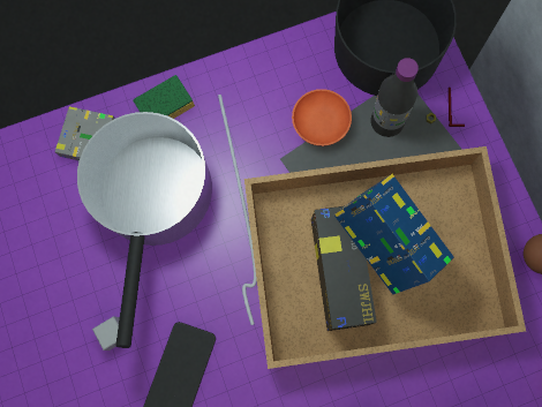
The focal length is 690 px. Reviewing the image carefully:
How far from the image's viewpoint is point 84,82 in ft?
6.660

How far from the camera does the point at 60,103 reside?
2019 mm

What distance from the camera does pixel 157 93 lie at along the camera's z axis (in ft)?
3.926

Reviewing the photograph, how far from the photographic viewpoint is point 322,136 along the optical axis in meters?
1.197

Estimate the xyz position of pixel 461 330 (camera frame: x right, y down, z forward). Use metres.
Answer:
(0.313, 0.208, 1.118)

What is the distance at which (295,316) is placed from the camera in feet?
3.721

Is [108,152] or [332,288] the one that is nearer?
[332,288]

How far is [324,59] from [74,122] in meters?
0.454

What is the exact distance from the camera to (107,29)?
6.772 ft

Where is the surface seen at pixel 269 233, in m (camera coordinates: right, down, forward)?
(-0.003, 0.051, 1.166)

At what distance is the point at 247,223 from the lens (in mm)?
1168

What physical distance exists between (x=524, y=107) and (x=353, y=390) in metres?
0.923

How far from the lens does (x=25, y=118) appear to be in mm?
2012

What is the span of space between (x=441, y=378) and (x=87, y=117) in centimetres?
73.9

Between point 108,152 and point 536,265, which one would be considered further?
point 108,152

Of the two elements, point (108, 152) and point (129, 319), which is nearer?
point (129, 319)

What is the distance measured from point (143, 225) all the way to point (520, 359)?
2.171ft
